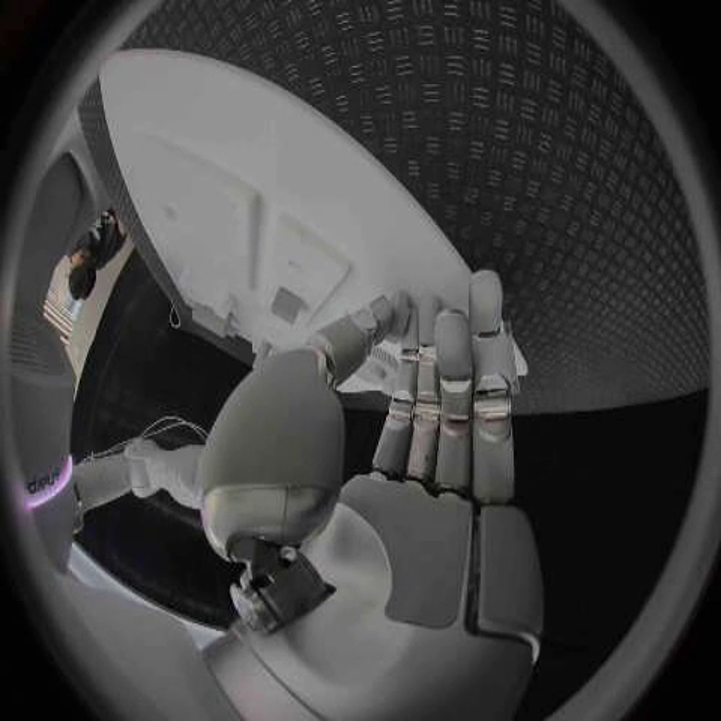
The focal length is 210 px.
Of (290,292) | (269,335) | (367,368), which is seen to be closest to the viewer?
(290,292)

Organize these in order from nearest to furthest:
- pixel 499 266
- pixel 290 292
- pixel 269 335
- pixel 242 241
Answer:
pixel 499 266 < pixel 242 241 < pixel 290 292 < pixel 269 335

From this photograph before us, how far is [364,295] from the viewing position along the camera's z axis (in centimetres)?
14.2

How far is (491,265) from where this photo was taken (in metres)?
0.092

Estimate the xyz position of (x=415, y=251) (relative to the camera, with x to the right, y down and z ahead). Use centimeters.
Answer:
(2.8, -4.5, 10.0)

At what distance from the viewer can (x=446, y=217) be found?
0.271 feet

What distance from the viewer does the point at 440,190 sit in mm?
73

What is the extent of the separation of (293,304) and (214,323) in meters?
0.191

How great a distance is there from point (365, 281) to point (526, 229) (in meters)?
0.096

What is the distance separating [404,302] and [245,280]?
0.140 meters

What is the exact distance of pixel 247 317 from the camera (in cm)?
25.4

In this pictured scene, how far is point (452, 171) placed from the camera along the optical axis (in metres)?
0.065

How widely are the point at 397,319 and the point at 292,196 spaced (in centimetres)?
8.4

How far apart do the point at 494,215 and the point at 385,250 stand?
0.058m

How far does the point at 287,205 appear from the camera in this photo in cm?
9.6

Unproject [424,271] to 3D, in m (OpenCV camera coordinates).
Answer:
(0.035, -0.040, 0.108)

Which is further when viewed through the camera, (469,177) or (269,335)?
(269,335)

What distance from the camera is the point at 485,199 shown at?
2.67 inches

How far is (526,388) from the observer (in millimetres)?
173

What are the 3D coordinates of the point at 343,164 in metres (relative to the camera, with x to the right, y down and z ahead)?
(-0.009, -0.069, 0.074)

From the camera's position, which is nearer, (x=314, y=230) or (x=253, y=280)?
(x=314, y=230)

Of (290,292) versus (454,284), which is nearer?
(454,284)

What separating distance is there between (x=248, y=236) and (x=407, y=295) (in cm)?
11.0
